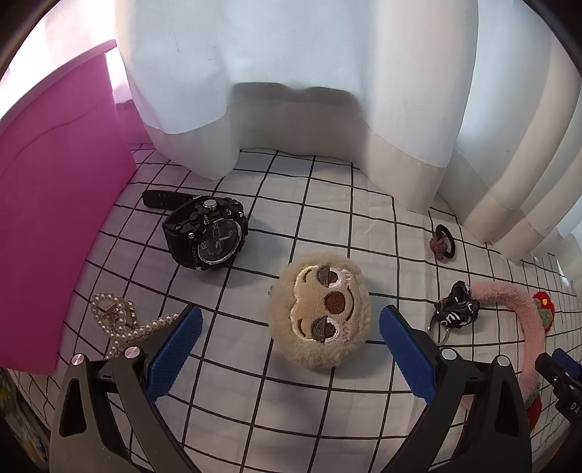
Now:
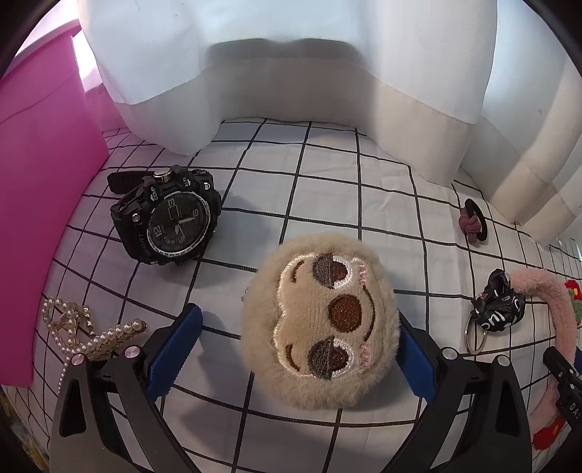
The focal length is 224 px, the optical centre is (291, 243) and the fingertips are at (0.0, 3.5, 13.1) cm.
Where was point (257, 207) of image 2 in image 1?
[273, 229]
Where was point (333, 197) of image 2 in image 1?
[330, 223]
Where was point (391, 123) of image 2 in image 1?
[379, 164]
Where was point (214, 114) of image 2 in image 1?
[235, 145]
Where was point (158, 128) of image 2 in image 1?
[189, 156]
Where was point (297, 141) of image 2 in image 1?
[303, 175]
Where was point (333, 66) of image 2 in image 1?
[335, 112]
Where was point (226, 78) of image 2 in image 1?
[246, 114]
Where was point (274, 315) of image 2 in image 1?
[292, 301]
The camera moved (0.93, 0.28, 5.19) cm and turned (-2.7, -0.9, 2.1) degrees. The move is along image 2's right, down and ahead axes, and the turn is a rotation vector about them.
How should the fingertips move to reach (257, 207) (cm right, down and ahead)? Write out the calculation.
Same point in image 1: (273, 229)
Lens distortion: small
With the camera's turn undone = (273, 229) rotated by (2.7, 0.9, -2.1) degrees = (276, 219)
Disparity in x = 276 - 257 = 19 px
Pixels from centre = 276 - 291 = -15 px
Depth = (focal length * move right - pixels from centre * move ahead) / disparity = (224 * 0.93 - (-15) * 5.19) / 19 = (208.32 - (-77.85)) / 19 = 286.17 / 19 = 15.1 cm
Right of the camera = (x - centre x) * depth / focal length = (257 - 291) * 15.1 / 224 = -2.3 cm
Down from the camera = (y - centre y) * depth / focal length = (207 - 243) * 15.1 / 224 = -2.4 cm
From the fingertips = (right, down, depth) - fingertips = (-2.3, -2.4, 15.1) - (0.0, 3.5, 13.1) = (-2.3, -5.9, 2.0) cm
Between the fingers? no
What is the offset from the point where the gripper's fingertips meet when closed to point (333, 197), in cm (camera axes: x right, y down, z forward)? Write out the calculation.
Same point in image 1: (330, 223)
Lens distortion: too large to triangulate
Depth ~ 15.1 cm
Right of the camera = (x - centre x) * depth / focal length = (333 - 291) * 15.1 / 224 = 2.8 cm
Down from the camera = (y - centre y) * depth / focal length = (197 - 243) * 15.1 / 224 = -3.1 cm
From the fingertips = (right, down, depth) - fingertips = (2.8, -3.1, 15.1) - (0.0, 3.5, 13.1) = (2.8, -6.6, 2.0) cm
Between the fingers? no
